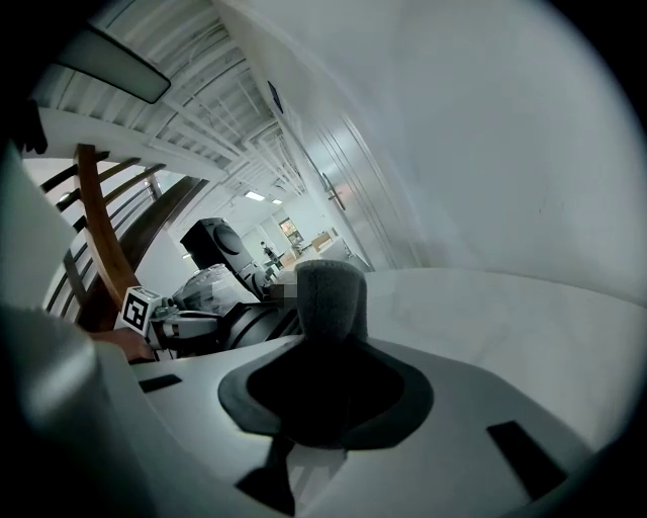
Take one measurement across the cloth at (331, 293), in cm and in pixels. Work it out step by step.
Physical size ~ 5.2 cm
Opposite edges: (330, 260), (334, 342)
Size in the image = sqrt((334 - 330)**2 + (342 - 260)**2) = 82 px
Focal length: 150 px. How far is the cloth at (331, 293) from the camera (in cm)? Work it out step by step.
Distance = focal length * physical size / size in the image = 150 * 5.2 / 82 = 9.5 cm
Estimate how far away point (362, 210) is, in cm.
77.4
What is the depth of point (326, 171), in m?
1.002
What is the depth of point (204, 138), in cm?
118.2
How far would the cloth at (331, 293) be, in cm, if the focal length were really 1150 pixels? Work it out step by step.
Distance = focal length * physical size / size in the image = 1150 * 5.2 / 82 = 72.9 cm
